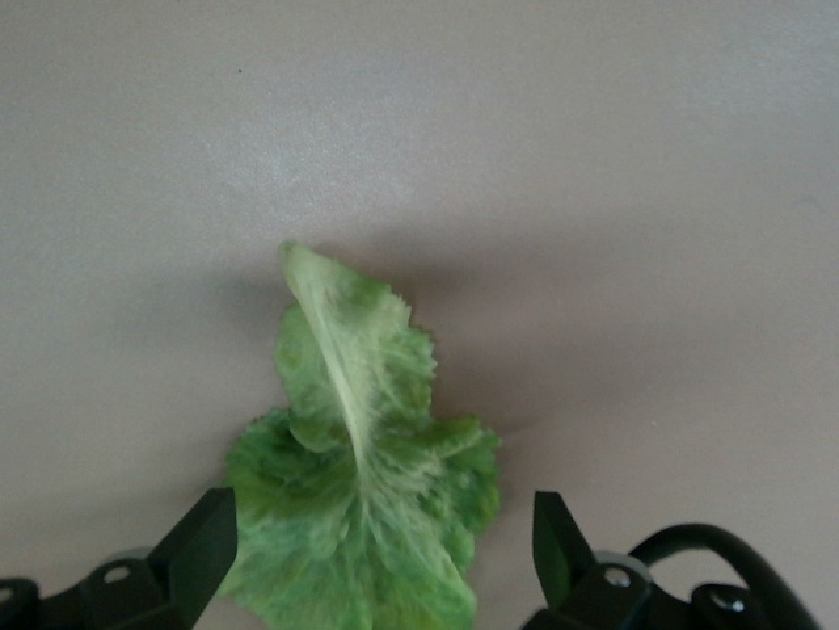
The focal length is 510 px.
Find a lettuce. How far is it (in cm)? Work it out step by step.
Location: (365, 495)
Edges: (248, 427), (495, 483)
Size in the image = √((495 − 248)² + (483 − 427)²) = 253 px
Real size ≈ 10.6 cm
Distance from the camera = focal length × real size ÷ size in the image = 510 × 10.6 ÷ 253 = 21.4 cm
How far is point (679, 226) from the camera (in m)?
0.207
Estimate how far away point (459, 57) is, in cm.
18.7
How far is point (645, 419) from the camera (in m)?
0.221
